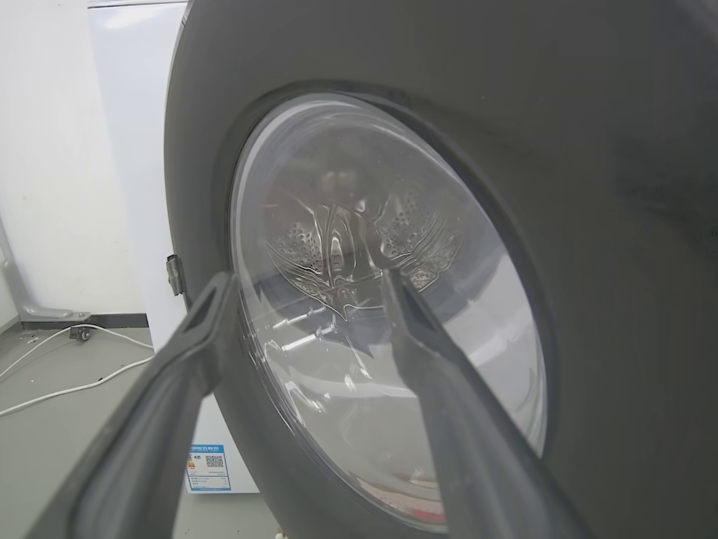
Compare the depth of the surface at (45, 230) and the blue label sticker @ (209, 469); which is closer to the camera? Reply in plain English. Between the surface at (45, 230) and the blue label sticker @ (209, 469), the one more in the foreground is the blue label sticker @ (209, 469).
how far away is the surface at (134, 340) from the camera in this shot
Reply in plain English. The range from the camera to the surface at (134, 340) is 42 in.
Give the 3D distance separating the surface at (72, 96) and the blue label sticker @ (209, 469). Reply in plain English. The Euclidean distance from the surface at (72, 96) to the blue label sticker @ (209, 469) measures 38 in.
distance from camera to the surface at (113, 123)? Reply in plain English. The estimated depth of the surface at (113, 123) from the camera is 14 in.
